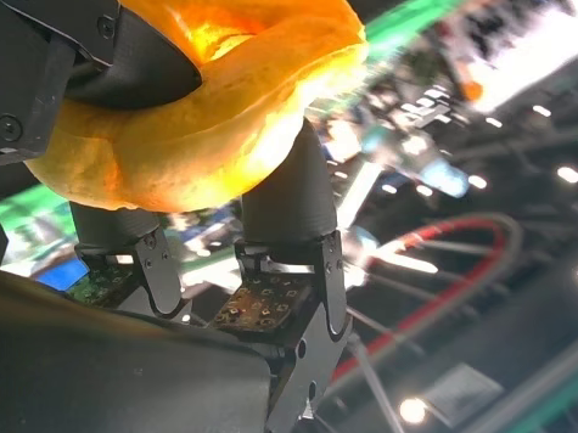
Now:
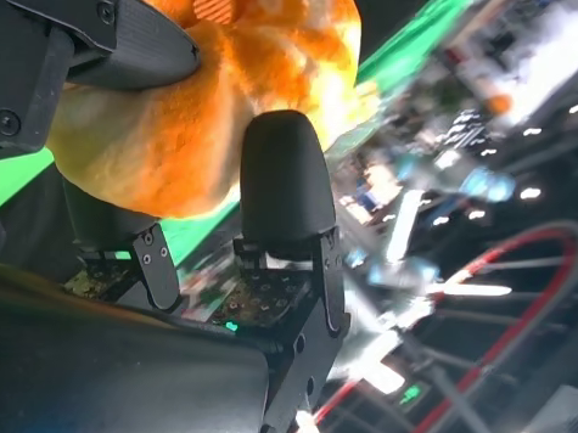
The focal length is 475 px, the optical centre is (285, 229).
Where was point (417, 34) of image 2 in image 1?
[416, 13]
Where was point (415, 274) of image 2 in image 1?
[357, 244]
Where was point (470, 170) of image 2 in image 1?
[432, 159]
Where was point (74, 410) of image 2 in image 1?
on the gripper
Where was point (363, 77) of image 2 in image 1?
hidden
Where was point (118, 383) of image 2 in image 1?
on the gripper
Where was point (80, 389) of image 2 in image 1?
on the gripper
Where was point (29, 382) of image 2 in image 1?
on the gripper
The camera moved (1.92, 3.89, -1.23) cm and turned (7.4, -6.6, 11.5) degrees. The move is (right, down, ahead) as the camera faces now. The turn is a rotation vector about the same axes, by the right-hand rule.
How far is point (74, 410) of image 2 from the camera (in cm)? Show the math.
Same point in image 1: it moves with the camera, so can't triangulate
Estimated depth ≈ 5.3 cm
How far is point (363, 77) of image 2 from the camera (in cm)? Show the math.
Same point in image 1: hidden, so can't triangulate
Estimated depth ≈ 99.1 cm
